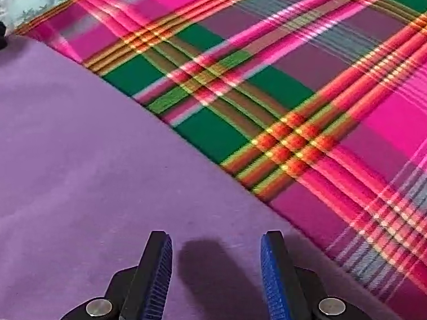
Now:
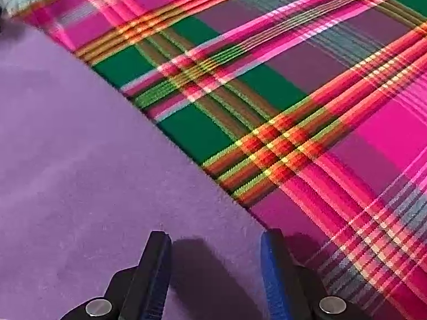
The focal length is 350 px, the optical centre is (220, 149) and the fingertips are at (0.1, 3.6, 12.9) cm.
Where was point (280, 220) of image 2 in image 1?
[299, 211]
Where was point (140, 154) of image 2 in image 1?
[159, 158]
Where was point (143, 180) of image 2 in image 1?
[164, 182]
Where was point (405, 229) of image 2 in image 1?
[417, 211]
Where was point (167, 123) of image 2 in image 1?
[183, 127]
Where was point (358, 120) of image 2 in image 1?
[364, 113]
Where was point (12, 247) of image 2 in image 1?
[40, 256]
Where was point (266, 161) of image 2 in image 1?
[282, 157]
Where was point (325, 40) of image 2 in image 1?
[326, 40]
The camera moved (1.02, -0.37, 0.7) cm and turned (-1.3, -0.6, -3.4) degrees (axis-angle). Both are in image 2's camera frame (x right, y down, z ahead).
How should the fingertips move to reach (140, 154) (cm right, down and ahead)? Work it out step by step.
In image 1: (159, 158)
Lens distortion: small
Corrected for the turn = (159, 158) rotated by (1.3, 0.6, 3.4) degrees = (163, 147)
Disparity in x = 163 - 140 = 23 px
Pixels from centre = 163 - 220 = -57 px
Depth = (focal length · move right - pixels from centre · move ahead) / disparity = (350 · 1.02 - (-57) · 0.7) / 23 = (357 - (-39.9)) / 23 = 396.9 / 23 = 17.3 cm
Right of the camera = (x - centre x) · depth / focal length = (140 - 220) · 17.3 / 350 = -4.0 cm
Down from the camera = (y - centre y) · depth / focal length = (154 - 149) · 17.3 / 350 = 0.2 cm
Offset = (right, down, depth) - fingertips = (-4.0, 0.2, 17.3) - (0.1, 3.6, 12.9) = (-4.1, -3.4, 4.4) cm
Would the fingertips close on that exact spot? no
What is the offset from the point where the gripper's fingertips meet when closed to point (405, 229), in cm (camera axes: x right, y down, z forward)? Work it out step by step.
In image 1: (417, 211)
Lens distortion: significant, but it mostly cancels in the depth
Corrected for the turn = (417, 211) rotated by (1.3, 0.6, 3.4) degrees = (417, 215)
Disparity in y = 215 - 229 = -14 px
Pixels from centre = 215 - 149 = 66 px
Depth = (focal length · move down - pixels from centre · move ahead) / disparity = (350 · (-0.37) - 66 · 0.7) / (-14) = (-129.5 - 46.2) / (-14) = -175.7 / (-14) = 12.5 cm
Right of the camera ≈ 7.5 cm
Down from the camera ≈ 3.3 cm
Offset = (right, down, depth) - fingertips = (7.5, 3.3, 12.5) - (0.1, 3.6, 12.9) = (7.4, -0.3, -0.4) cm
Would the fingertips close on that exact spot? no
